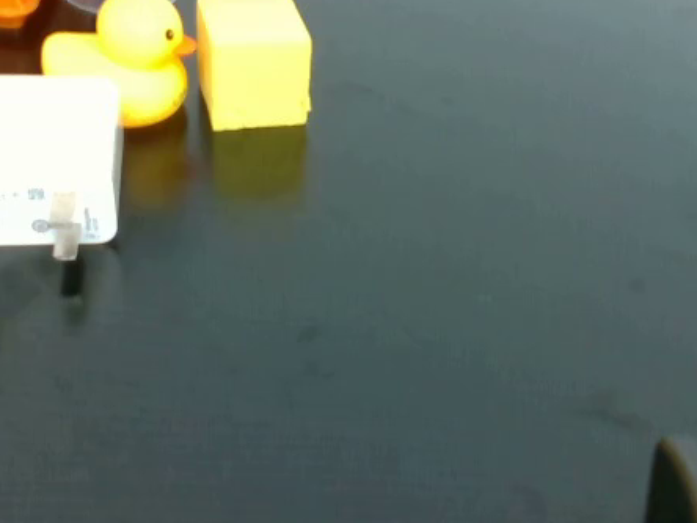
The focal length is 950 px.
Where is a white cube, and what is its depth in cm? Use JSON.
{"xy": [41, 138], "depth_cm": 30.6}
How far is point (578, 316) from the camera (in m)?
0.322
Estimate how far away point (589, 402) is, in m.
0.295
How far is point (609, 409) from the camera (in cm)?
29.5
